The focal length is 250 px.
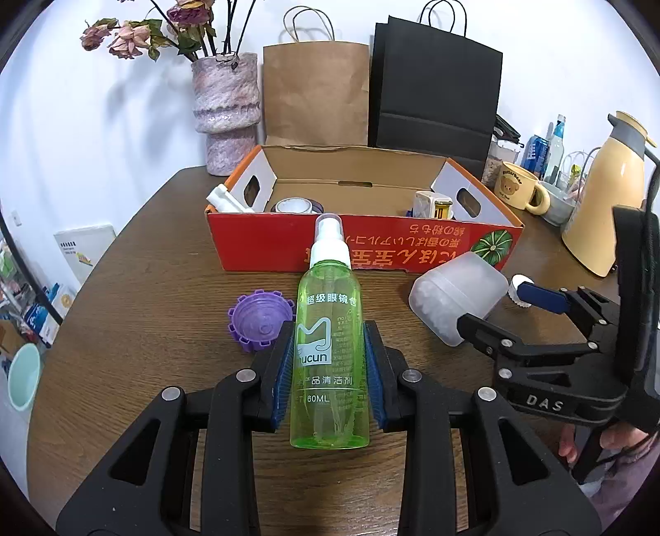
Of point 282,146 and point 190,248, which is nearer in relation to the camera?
point 190,248

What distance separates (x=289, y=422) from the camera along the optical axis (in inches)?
5.57

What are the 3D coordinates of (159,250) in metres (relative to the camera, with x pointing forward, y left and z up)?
(0.269, 0.212, 0.014)

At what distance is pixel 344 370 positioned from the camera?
8.9cm

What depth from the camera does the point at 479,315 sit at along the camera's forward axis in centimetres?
17.2

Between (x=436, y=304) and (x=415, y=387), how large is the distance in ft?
0.437

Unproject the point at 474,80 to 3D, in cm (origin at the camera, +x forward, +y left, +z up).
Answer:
(32.9, -27.7, 34.3)

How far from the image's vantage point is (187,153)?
49.6 centimetres

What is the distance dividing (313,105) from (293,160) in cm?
13.0

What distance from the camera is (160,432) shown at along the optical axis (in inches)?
1.75

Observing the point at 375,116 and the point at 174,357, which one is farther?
the point at 375,116

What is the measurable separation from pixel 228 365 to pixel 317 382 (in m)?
0.114

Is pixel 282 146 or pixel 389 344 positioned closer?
pixel 389 344

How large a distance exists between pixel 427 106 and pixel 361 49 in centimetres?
16.5

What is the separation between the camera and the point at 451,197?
1.180ft

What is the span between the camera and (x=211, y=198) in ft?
0.653

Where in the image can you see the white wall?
(103,124)

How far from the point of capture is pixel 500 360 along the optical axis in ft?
0.353
